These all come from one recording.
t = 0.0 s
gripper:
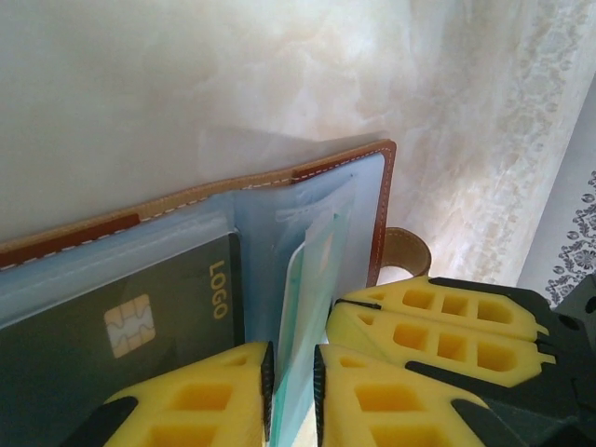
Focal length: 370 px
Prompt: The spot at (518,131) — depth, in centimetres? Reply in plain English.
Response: 28.7cm, roughly.

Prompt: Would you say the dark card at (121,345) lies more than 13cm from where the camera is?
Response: no

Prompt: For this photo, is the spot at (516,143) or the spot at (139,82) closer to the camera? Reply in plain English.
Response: The spot at (139,82), it seems.

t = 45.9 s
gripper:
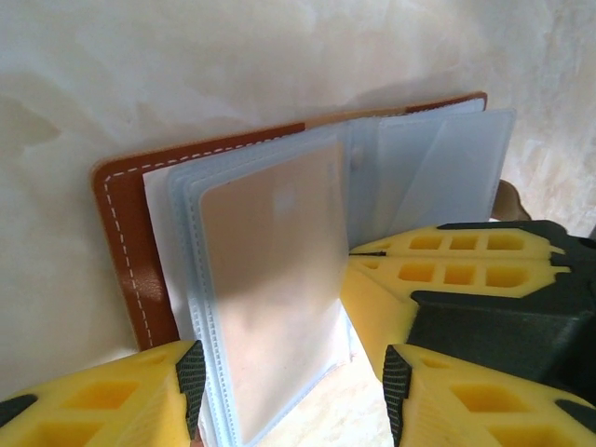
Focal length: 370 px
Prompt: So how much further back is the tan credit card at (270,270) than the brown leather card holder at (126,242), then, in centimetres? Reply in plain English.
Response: The tan credit card at (270,270) is farther by 2.1cm.

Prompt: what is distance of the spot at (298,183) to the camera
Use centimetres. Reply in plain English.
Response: About 10.1cm.

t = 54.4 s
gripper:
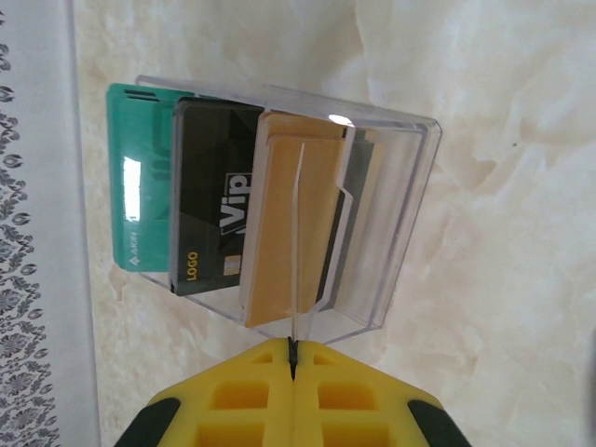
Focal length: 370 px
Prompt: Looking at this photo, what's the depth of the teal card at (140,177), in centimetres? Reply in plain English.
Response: The depth is 16.8cm.

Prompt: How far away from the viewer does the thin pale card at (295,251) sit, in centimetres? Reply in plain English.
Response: Close to 15.5cm.

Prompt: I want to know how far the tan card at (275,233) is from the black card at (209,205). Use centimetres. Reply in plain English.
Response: Best guess: 3.4cm.

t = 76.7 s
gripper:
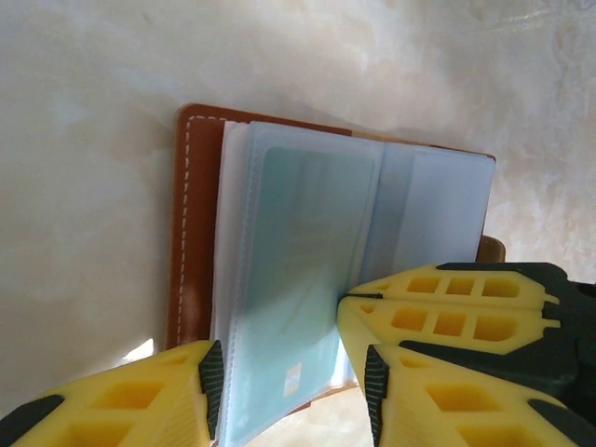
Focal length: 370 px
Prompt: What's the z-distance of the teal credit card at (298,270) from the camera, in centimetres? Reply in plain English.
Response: 11.2cm.

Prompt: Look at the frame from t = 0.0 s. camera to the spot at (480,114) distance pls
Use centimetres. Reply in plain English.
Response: Looks like 21.1cm.

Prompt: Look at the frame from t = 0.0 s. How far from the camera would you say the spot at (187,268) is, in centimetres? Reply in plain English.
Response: That's 7.7cm.

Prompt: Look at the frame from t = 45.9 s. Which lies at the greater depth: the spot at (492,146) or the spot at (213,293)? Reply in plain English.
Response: The spot at (492,146) is the farther one.

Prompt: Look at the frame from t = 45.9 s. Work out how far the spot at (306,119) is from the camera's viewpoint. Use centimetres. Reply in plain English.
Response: Its depth is about 10.9cm.

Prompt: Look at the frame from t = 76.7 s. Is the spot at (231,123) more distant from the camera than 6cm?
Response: yes

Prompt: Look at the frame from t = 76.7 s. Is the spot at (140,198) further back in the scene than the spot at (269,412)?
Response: no

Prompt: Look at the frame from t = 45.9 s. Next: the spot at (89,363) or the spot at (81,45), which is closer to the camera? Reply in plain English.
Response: the spot at (81,45)

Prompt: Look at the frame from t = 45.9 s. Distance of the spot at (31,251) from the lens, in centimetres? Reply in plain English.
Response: The spot at (31,251) sits about 7.6cm away.

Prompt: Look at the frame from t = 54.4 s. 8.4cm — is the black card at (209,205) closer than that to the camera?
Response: no

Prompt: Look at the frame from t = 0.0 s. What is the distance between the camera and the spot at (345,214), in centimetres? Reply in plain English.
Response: 12.5cm, roughly.

